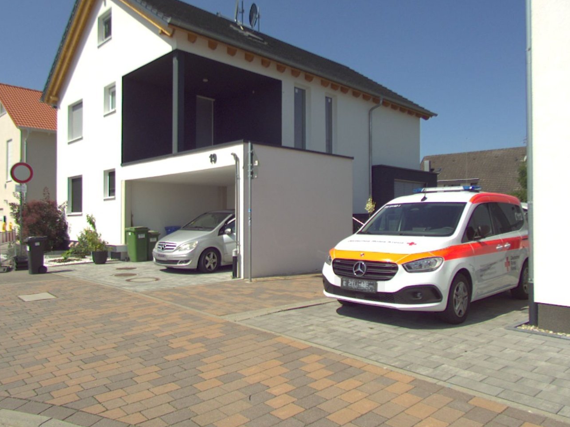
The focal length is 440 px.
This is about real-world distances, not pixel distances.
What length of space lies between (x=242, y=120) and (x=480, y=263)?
11641 mm

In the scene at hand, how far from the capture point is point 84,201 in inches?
626

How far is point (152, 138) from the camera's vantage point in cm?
1477

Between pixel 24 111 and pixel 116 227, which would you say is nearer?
pixel 116 227

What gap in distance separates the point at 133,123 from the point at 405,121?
12.7 m

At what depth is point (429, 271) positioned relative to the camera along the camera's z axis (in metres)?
5.53

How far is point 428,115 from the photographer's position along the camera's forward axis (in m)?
21.9

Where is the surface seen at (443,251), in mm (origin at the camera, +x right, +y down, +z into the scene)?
(1933, 457, 5665)

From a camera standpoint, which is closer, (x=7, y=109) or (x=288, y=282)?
(x=288, y=282)

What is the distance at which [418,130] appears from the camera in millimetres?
21956

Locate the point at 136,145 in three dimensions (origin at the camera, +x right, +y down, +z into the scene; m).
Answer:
(-4.99, -2.22, 14.35)

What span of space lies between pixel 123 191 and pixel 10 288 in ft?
18.5

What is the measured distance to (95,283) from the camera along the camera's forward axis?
929 centimetres

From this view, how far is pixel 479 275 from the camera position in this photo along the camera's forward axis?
6.19 m

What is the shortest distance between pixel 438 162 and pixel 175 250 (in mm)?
53606

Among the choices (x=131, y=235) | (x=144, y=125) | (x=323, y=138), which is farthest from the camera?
(x=323, y=138)

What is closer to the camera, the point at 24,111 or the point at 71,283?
the point at 71,283

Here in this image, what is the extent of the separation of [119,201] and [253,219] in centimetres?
625

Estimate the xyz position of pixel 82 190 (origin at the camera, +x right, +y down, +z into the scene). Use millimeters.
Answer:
(-7651, -830, 16029)

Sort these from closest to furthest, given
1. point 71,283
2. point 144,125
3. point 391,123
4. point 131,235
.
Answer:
point 71,283 < point 131,235 < point 144,125 < point 391,123

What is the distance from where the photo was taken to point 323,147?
16.5 meters

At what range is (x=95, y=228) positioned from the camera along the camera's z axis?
1520cm

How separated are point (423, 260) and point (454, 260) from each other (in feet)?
1.48
